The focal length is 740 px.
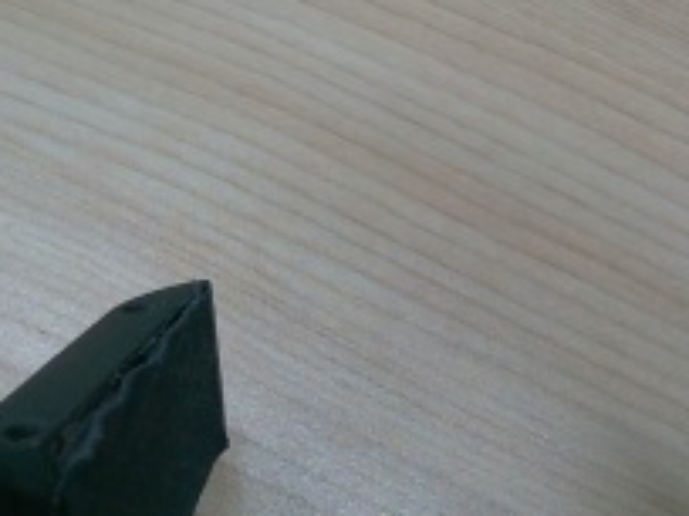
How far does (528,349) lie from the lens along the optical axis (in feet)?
0.400

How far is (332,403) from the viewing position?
0.116 m

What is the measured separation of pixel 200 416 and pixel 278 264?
43mm

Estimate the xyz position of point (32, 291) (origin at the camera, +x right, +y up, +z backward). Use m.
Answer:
(-0.049, -0.005, -0.124)

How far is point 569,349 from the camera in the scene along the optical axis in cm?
12.2

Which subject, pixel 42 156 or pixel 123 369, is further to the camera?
pixel 42 156

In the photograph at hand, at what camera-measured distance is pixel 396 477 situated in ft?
0.360

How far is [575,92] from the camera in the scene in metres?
0.154

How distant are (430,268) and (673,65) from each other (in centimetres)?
8.3

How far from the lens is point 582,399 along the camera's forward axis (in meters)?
0.117

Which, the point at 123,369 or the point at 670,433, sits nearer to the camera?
the point at 123,369

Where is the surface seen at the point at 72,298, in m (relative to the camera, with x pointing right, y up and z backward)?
(-0.042, -0.007, -0.124)

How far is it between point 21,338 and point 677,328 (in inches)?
4.26

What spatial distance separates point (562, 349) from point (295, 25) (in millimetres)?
89

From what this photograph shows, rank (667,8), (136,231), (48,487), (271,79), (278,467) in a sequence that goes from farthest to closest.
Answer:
(667,8) > (271,79) > (136,231) > (278,467) > (48,487)

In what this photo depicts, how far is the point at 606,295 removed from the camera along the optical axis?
0.419ft

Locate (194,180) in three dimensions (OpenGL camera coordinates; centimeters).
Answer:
(-2.6, 1.4, -13.7)

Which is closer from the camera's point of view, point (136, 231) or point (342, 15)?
point (136, 231)

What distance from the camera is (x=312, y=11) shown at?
16.3cm

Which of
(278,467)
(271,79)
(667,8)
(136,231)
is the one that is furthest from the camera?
(667,8)

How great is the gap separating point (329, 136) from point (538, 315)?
53 millimetres

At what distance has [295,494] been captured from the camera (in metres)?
0.108

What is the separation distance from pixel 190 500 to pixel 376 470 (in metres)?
0.027
